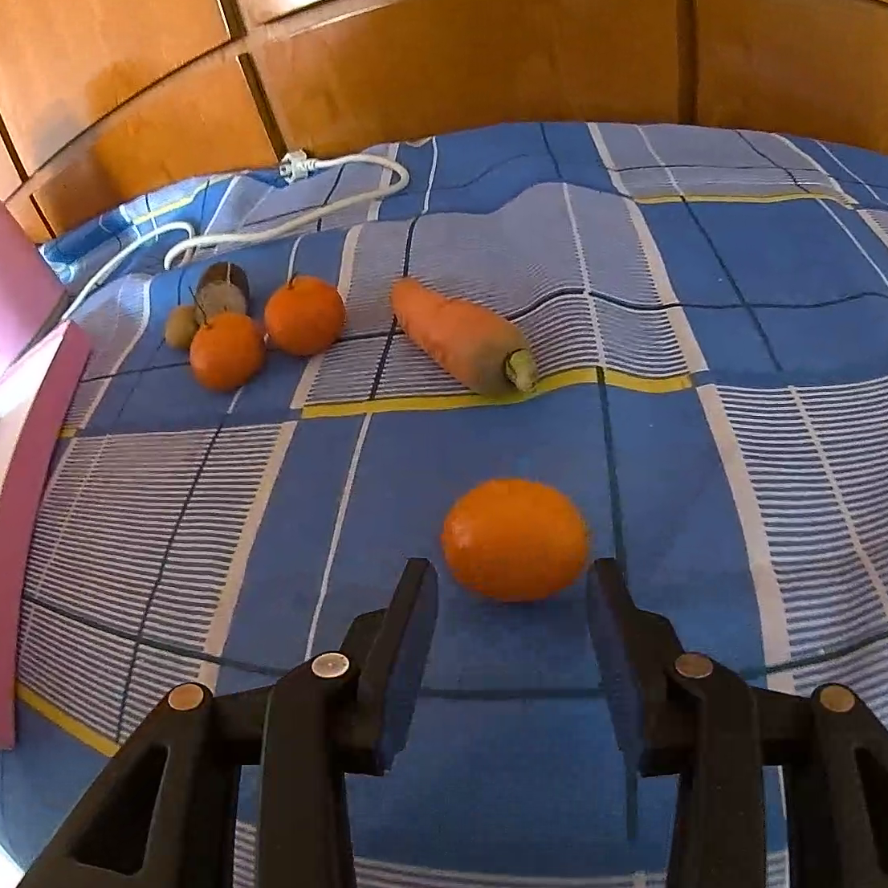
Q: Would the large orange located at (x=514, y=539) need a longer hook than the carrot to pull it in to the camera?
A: No
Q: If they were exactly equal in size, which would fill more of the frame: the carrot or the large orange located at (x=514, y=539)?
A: The large orange
